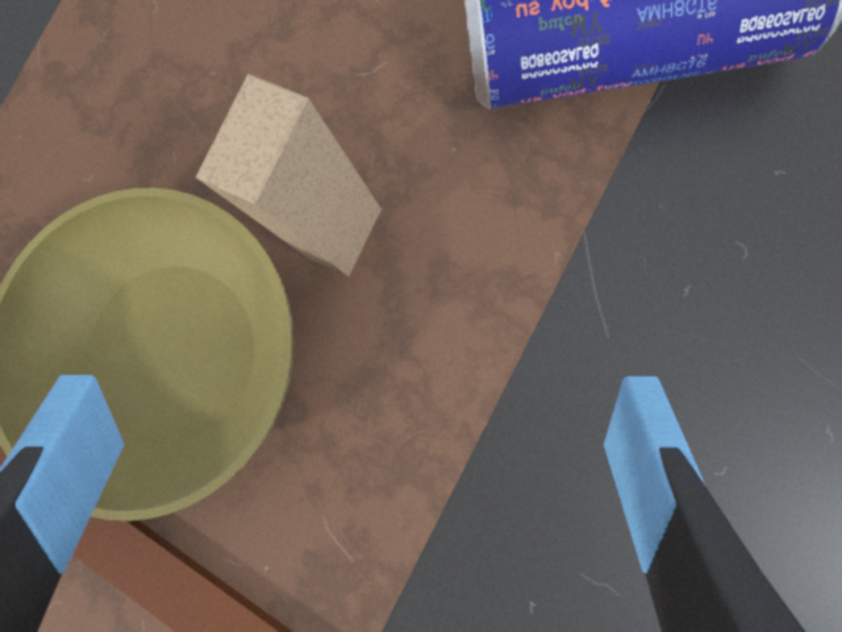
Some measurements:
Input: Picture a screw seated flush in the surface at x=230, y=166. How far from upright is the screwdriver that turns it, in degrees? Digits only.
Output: 0
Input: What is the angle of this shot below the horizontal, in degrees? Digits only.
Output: 79
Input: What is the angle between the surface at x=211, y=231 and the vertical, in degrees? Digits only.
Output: 38
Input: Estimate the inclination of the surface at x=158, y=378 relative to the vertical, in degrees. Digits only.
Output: 90
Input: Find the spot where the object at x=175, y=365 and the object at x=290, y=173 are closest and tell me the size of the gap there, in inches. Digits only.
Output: 0.3
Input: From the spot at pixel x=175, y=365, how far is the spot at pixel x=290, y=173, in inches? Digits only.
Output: 5.1
